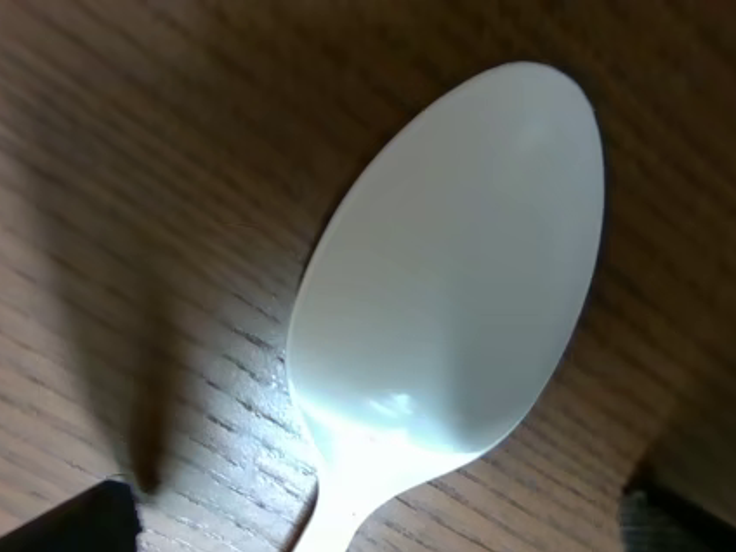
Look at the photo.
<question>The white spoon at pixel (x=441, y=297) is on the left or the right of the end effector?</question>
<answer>Right.</answer>
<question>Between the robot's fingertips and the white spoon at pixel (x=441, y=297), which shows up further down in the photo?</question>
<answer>The robot's fingertips.</answer>
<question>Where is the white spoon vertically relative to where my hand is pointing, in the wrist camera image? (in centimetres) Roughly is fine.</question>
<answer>4 centimeters up.</answer>
